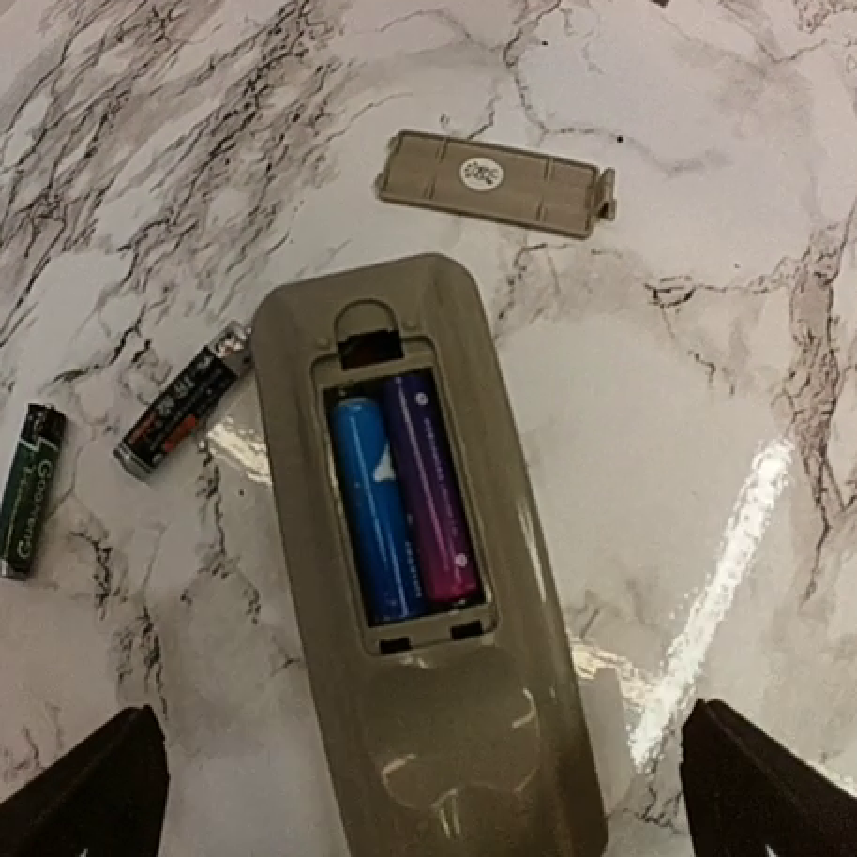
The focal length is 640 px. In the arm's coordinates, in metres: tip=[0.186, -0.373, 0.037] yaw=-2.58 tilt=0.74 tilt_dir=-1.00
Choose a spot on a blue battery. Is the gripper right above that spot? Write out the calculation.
Blue battery: at (390, 576)
Spot straight below the gripper: (424, 742)
Gap right in the picture: about -0.005 m
Gap up in the picture: about 0.029 m
Picture right, in the arm's axes = (cos(yaw), sin(yaw)) = (cos(-2.58), sin(-2.58)) = (-0.846, -0.533)
Picture up, in the arm's axes = (-sin(yaw), cos(yaw)) = (0.533, -0.846)
Move = gap right * picture right + gap up * picture up = -0.005 * (-0.846, -0.533) + 0.029 * (0.533, -0.846) = (0.020, -0.022) m
Target = tip + move = (0.186, -0.373) + (0.020, -0.022) = (0.206, -0.395) m
Length of the move = sqrt(0.020^2 + (-0.022)^2) = 0.030 m
Lined up (within 0.02 m)? 0.030 >= 0.02, so no
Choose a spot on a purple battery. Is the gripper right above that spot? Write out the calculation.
Purple battery: at (428, 482)
Spot straight below the gripper: (424, 742)
Gap right in the picture: about 0.002 m
Gap up in the picture: about 0.046 m
Picture right, in the arm's axes = (cos(yaw), sin(yaw)) = (cos(-2.58), sin(-2.58)) = (-0.846, -0.533)
Picture up, in the arm's axes = (-sin(yaw), cos(yaw)) = (0.533, -0.846)
Move = gap right * picture right + gap up * picture up = 0.002 * (-0.846, -0.533) + 0.046 * (0.533, -0.846) = (0.023, -0.040) m
Target = tip + move = (0.186, -0.373) + (0.023, -0.040) = (0.209, -0.413) m
Length of the move = sqrt(0.023^2 + (-0.040)^2) = 0.046 m
Lined up (within 0.02 m)? 0.046 >= 0.02, so no
